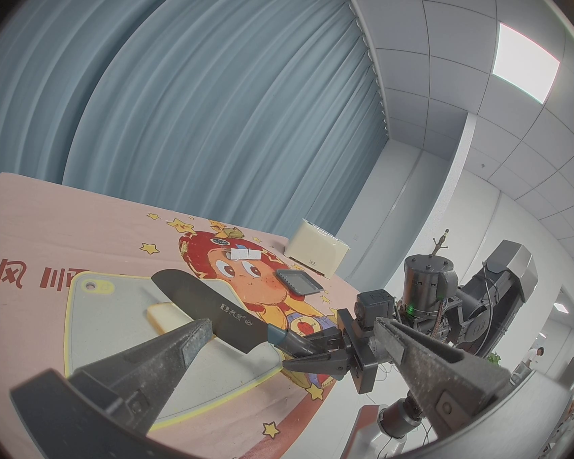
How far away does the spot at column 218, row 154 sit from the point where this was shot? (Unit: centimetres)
99.5 cm
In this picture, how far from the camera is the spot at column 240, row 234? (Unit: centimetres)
65.0 cm
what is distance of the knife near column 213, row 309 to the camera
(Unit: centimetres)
18.9 cm
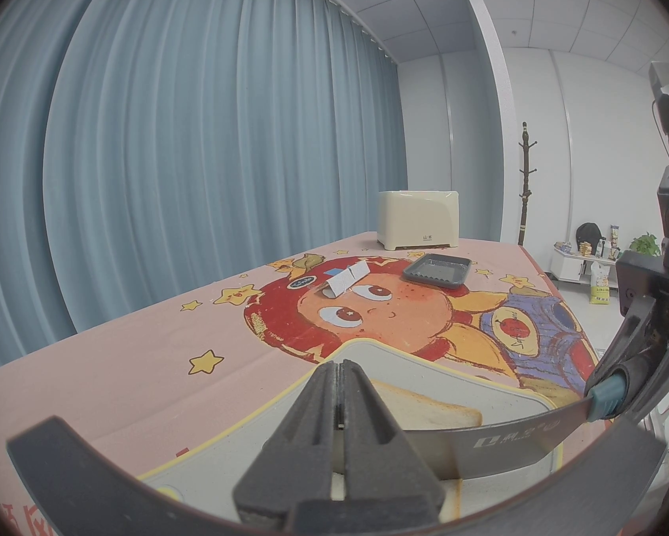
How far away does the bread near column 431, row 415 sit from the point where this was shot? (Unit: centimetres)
11.7 cm
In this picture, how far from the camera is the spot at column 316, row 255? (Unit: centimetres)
54.5 cm
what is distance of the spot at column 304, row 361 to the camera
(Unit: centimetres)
18.5 cm
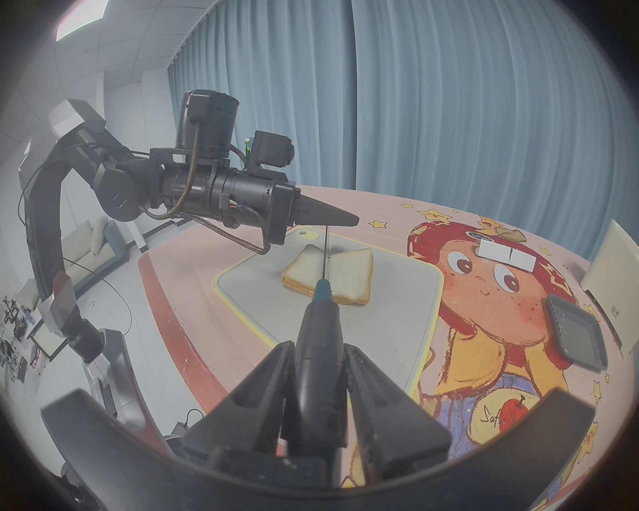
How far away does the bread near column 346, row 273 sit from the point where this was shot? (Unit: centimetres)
19.2 cm
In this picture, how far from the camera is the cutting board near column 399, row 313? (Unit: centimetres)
16.0 cm
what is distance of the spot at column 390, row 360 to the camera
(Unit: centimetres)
12.3 cm
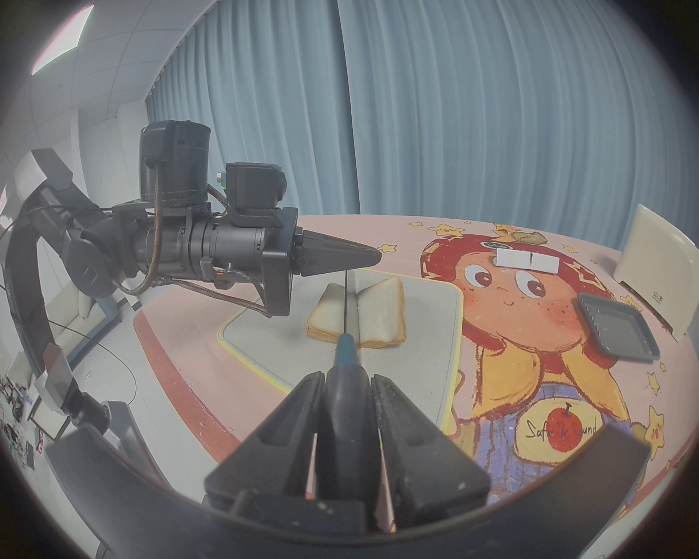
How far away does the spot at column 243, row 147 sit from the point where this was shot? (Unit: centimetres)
111.3 cm
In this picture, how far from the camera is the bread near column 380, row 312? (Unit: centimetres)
18.2 cm
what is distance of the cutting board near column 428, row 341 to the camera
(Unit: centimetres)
16.5 cm
